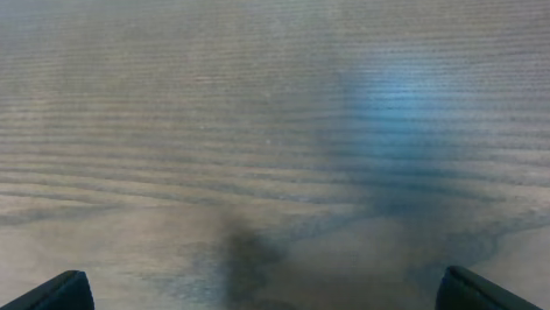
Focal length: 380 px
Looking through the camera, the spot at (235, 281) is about 17.5 centimeters away.
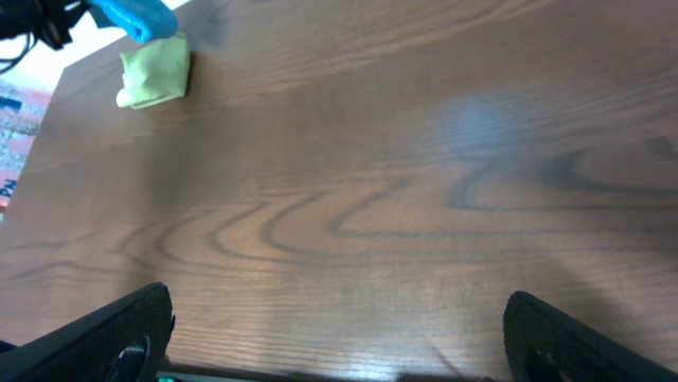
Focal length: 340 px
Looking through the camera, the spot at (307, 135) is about 47.1 centimeters away.
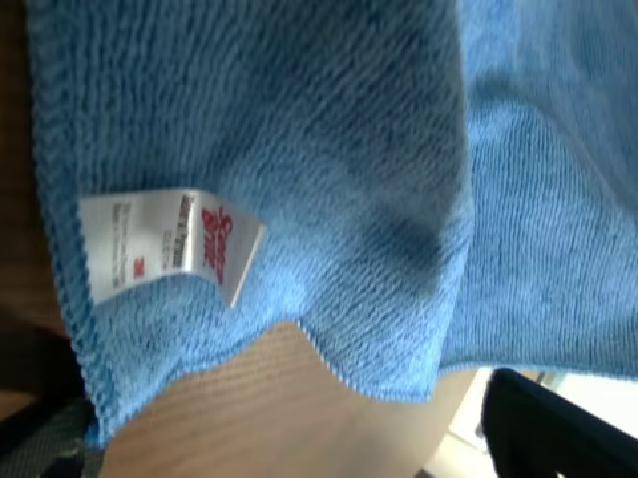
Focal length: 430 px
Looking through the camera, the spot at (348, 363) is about 12.8 centimeters away.
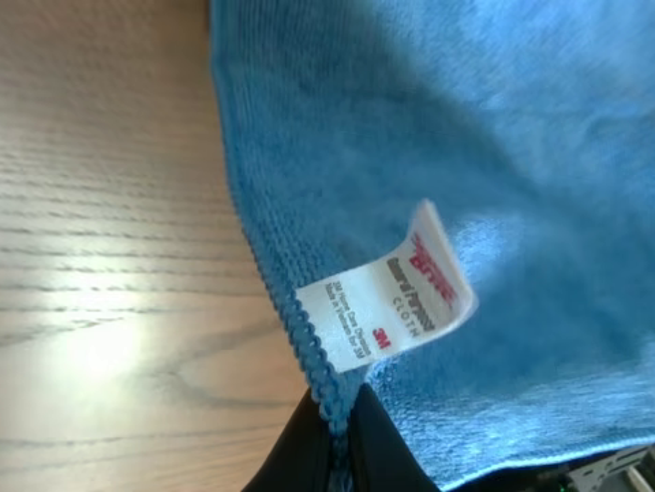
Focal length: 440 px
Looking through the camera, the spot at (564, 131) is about 21.7 centimeters away.
